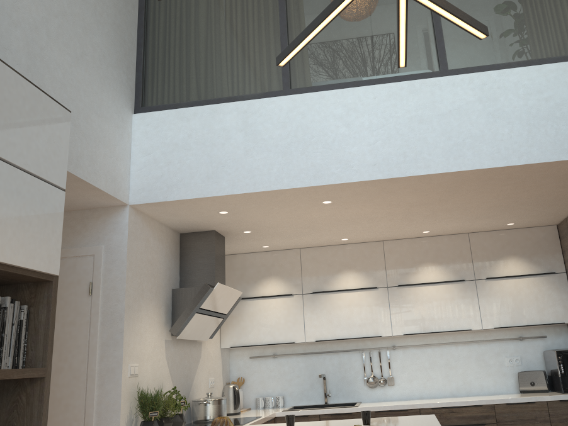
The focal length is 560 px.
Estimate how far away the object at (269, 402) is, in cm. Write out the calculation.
Endpoints: (255, 403), (284, 402)
True size ≈ 28.8 cm
Size in the image = √((284 − 255)² + (403 − 402)²) = 29 px
Depth = focal length × true size ÷ size in the image = 560 × 28.8 ÷ 29 = 556.1 cm
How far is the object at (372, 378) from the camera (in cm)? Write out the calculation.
Endpoints: (379, 350), (379, 385)
True size ≈ 36.1 cm
Size in the image = 385 − 350 = 35 px
Depth = focal length × true size ÷ size in the image = 560 × 36.1 ÷ 35 = 577.6 cm
